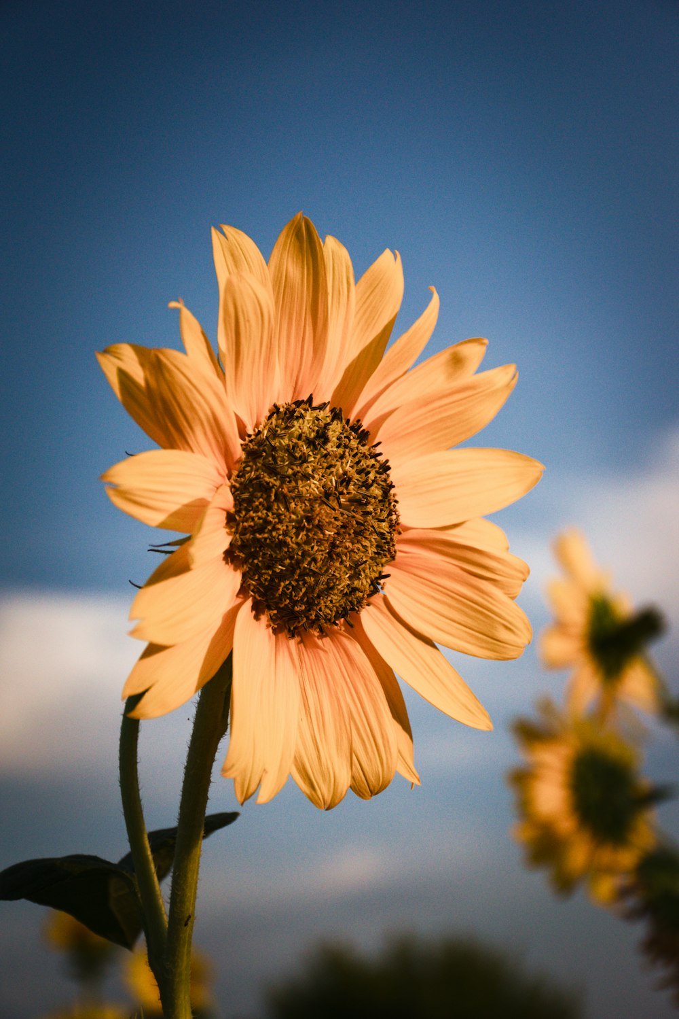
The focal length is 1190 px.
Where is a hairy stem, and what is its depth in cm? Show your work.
Position in the image: (142, 841)
Endpoints: (127, 700), (160, 973)
Size in the image = sqrt((160 - 127)^2 + (973 - 700)^2) = 275 px
Actual size: about 6.3 cm
Depth = focal length * actual size / size in the image = 1190 * 6.3 / 275 = 27.3 cm
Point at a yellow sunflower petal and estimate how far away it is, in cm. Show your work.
Position in the image: (261, 710)
Endpoints: (250, 601), (261, 801)
Size in the image = sqrt((261 - 250)^2 + (801 - 601)^2) = 200 px
Actual size: about 4.3 cm
Depth = focal length * actual size / size in the image = 1190 * 4.3 / 200 = 25.6 cm
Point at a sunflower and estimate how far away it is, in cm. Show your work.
Position in the image: (319, 514)
Endpoints: (295, 217), (339, 800)
Size in the image = sqrt((339 - 295)^2 + (800 - 217)^2) = 585 px
Actual size: about 13.7 cm
Depth = focal length * actual size / size in the image = 1190 * 13.7 / 585 = 27.9 cm
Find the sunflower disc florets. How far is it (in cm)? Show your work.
Position in the image: (313, 516)
Endpoints: (309, 400), (315, 630)
Size in the image = sqrt((315 - 309)^2 + (630 - 400)^2) = 230 px
Actual size: about 5.3 cm
Depth = focal length * actual size / size in the image = 1190 * 5.3 / 230 = 27.4 cm
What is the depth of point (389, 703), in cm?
29.1
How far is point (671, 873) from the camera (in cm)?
21.2
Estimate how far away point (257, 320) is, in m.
0.26
